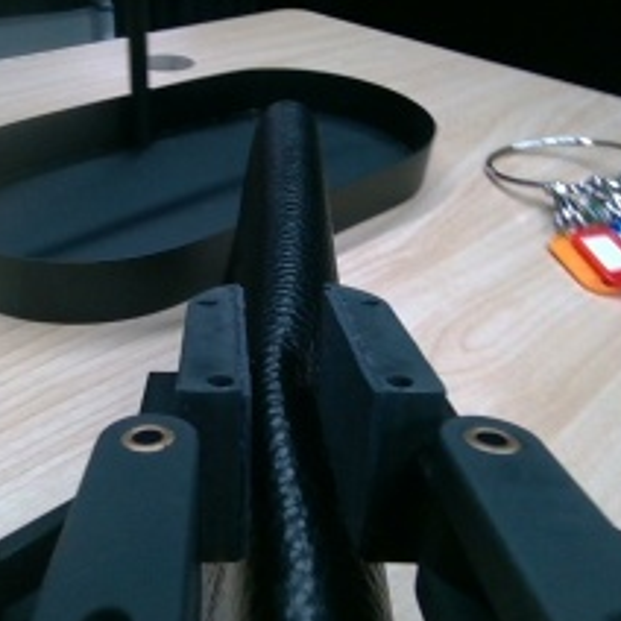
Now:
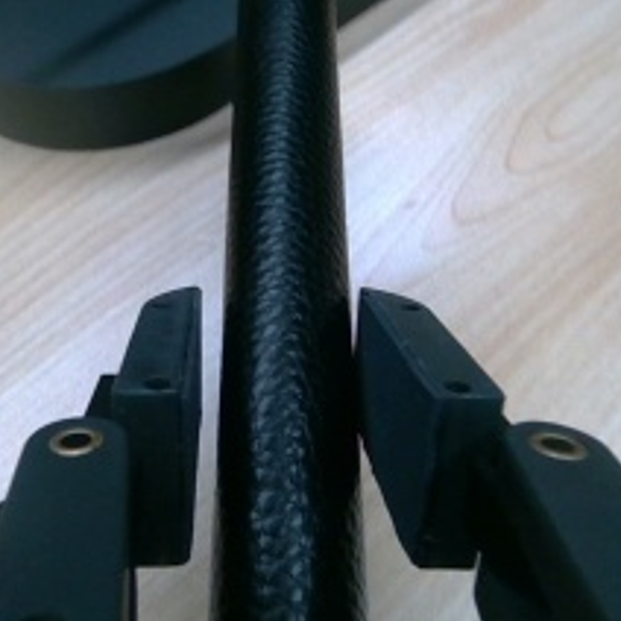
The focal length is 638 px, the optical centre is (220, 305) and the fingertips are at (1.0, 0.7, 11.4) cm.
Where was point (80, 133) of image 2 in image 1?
[55, 303]
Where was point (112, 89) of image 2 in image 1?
[97, 267]
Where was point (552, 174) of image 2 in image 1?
[469, 376]
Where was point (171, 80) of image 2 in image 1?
[144, 266]
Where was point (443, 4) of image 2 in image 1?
[372, 247]
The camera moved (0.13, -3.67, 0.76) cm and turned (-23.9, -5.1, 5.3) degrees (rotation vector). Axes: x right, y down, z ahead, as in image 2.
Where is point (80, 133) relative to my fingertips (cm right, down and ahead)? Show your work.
Same point in image 1: (55, 303)
Lens distortion: small
Without the rotation = (55, 303) rotated by (23.9, 5.1, -5.3) degrees = (91, 38)
Shift in y = 38 - 133 = -95 px
Pixels from centre = 38 - 305 = -267 px
Depth = (focal length × move down - pixels from centre × move ahead) / shift = (638 × (-3.67) - (-267) × 0.76) / (-95) = (-2341.46 - (-202.92)) / (-95) = -2138.54 / (-95) = 22.5 cm
Right of the camera = (x - centre x) × depth / focal length = (80 - 220) × 22.5 / 638 = -4.9 cm
Down from the camera = (y - centre y) × depth / focal length = (133 - 305) × 22.5 / 638 = -6.1 cm
Offset = (right, down, depth) - fingertips = (-4.9, -6.1, 22.5) - (1.0, 0.7, 11.4) = (-5.9, -6.8, 11.1) cm
Between the fingers? no
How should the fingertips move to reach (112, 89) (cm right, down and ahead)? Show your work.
Same point in image 1: (97, 267)
Lens distortion: small
Without the rotation = (97, 267) rotated by (23.9, 5.1, -5.3) degrees = (128, -11)
Shift in y = -11 - 89 = -100 px
Pixels from centre = -11 - 305 = -316 px
Depth = (focal length × move down - pixels from centre × move ahead) / shift = (638 × (-3.67) - (-316) × 0.76) / (-100) = (-2341.46 - (-240.16)) / (-100) = -2101.3 / (-100) = 21.0 cm
Right of the camera = (x - centre x) × depth / focal length = (112 - 220) × 21.0 / 638 = -3.6 cm
Down from the camera = (y - centre y) × depth / focal length = (89 - 305) × 21.0 / 638 = -7.1 cm
Offset = (right, down, depth) - fingertips = (-3.6, -7.1, 21.0) - (1.0, 0.7, 11.4) = (-4.6, -7.8, 9.6) cm
Between the fingers? no
